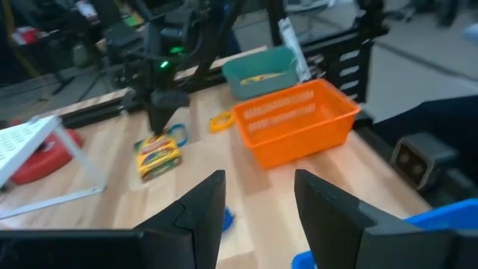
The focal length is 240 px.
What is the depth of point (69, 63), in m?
3.76
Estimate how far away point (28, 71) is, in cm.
362.7
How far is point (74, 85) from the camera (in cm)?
353.0
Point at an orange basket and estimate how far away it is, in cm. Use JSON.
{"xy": [294, 122], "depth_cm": 40.9}
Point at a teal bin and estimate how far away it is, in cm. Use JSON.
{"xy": [274, 60], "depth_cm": 56.0}
